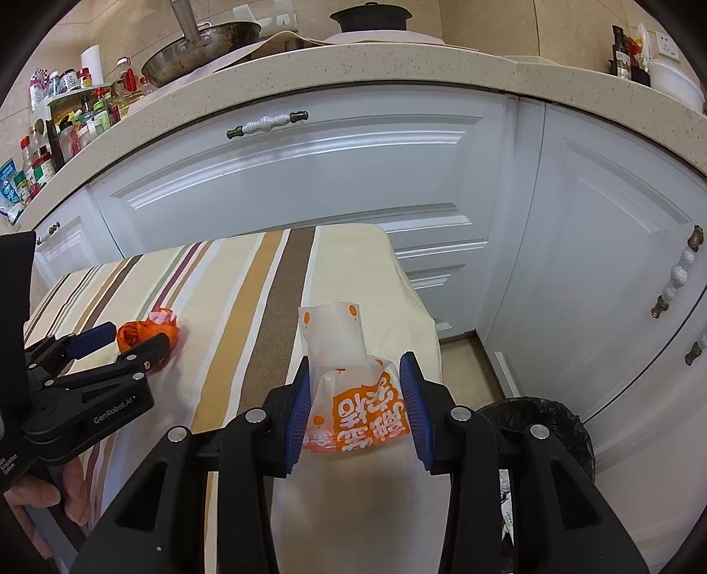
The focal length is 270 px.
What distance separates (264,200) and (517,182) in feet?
1.506

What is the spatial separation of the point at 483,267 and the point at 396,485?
565mm

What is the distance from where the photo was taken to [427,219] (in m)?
0.486

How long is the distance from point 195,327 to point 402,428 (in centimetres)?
18.3

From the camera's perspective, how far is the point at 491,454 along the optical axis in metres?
0.056

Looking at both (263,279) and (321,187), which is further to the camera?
(321,187)

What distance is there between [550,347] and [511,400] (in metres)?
0.154

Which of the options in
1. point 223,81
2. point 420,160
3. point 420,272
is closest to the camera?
point 223,81

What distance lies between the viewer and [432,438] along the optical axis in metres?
0.069

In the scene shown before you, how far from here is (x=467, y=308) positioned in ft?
2.207

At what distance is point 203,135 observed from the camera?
30.6cm

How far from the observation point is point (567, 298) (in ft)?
1.148

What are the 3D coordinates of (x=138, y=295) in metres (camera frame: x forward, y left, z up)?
(0.246, 0.260, 0.002)

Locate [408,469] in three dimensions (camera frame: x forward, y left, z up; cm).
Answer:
(11.5, -2.6, -8.7)

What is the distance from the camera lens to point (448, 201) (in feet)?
1.502

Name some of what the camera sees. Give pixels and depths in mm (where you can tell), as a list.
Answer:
- white paper bag (349, 389): 111 mm
- white panelled cabinet doors (309, 177): 393 mm
- round black bin (553, 424)

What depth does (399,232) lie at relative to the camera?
0.494m

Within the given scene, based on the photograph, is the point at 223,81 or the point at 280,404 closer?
the point at 280,404
